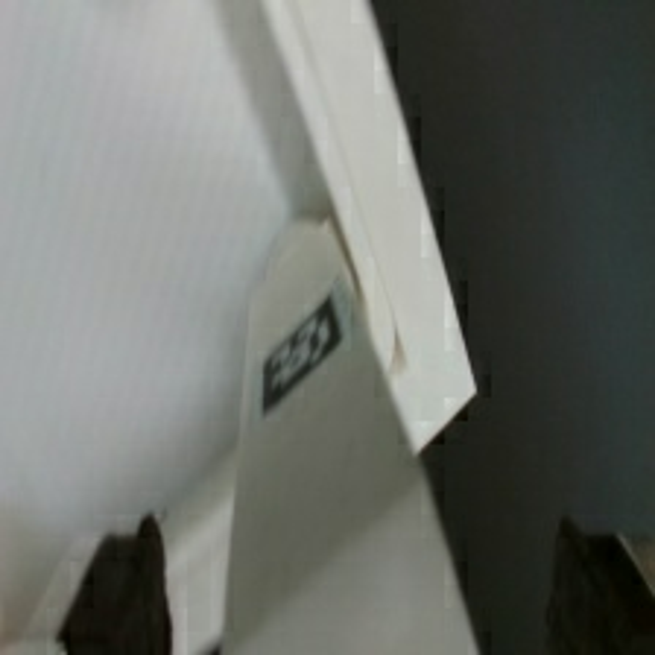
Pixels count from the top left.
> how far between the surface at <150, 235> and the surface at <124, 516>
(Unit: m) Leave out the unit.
0.068
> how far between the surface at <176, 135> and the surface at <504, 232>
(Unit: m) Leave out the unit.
0.133
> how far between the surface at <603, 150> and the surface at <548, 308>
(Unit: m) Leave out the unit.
0.043
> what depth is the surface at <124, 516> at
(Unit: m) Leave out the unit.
0.192
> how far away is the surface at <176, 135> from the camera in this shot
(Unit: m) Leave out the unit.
0.170
